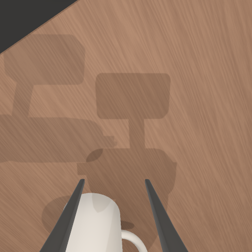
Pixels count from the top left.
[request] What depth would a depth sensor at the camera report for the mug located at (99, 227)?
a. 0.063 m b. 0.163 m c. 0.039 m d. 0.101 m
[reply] b.
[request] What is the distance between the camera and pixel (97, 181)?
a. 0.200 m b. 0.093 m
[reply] a.
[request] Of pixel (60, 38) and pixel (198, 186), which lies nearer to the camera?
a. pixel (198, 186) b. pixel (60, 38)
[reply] b.
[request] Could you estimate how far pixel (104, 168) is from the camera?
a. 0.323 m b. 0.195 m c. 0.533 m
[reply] b.
